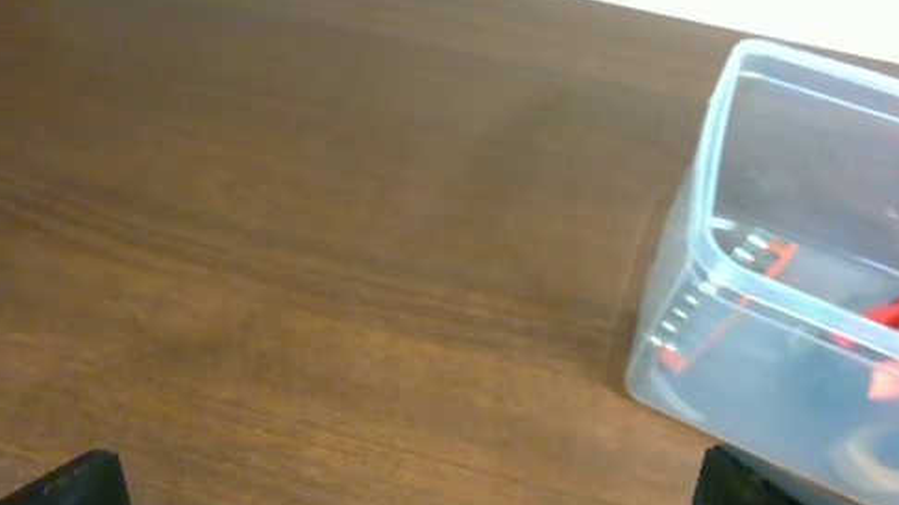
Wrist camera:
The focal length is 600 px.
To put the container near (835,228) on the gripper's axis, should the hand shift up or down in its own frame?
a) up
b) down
b
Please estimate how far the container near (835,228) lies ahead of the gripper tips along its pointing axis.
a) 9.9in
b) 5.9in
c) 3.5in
a
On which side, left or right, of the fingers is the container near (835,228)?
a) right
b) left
a
